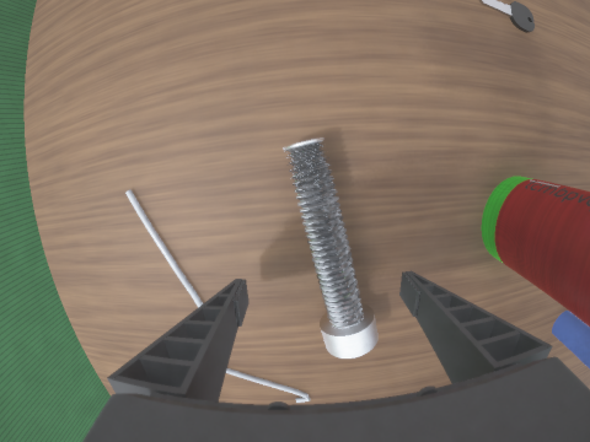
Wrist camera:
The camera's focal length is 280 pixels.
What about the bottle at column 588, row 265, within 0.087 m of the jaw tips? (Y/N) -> N
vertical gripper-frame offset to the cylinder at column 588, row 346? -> down: 0.062 m
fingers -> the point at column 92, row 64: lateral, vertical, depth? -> left: 0.149 m, up: 0.137 m and forward: 0.023 m
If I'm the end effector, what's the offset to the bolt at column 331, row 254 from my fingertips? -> right: 0.002 m, up: 0.022 m and back: 0.007 m
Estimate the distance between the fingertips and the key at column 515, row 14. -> approximately 0.214 m
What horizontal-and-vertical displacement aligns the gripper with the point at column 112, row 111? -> left: 0.128 m and up: 0.100 m
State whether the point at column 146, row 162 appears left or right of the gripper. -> left
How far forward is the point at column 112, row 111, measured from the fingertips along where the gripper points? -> approximately 0.022 m
